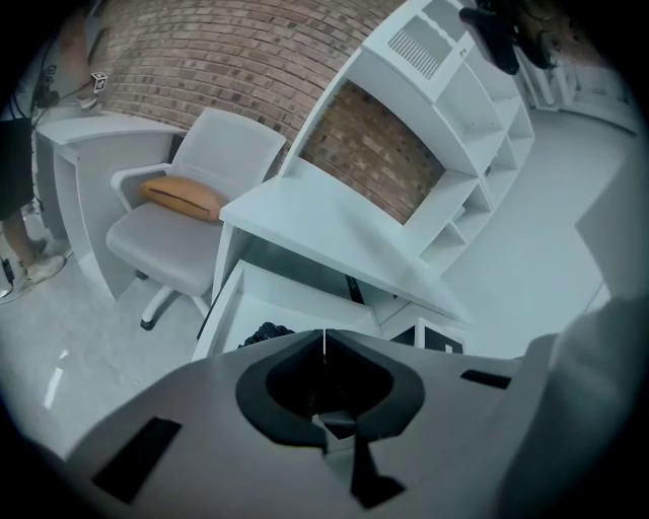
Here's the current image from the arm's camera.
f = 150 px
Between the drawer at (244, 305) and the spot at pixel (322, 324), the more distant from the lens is the spot at pixel (322, 324).
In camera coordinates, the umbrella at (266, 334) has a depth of 18.2 cm.
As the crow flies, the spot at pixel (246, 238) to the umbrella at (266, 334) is 24.2 cm.
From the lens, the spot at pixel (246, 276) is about 28.3 cm away.
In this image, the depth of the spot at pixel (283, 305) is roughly 33.7 cm.
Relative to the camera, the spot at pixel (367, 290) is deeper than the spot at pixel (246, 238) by 11.5 cm.
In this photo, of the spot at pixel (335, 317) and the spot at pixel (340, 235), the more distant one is the spot at pixel (335, 317).
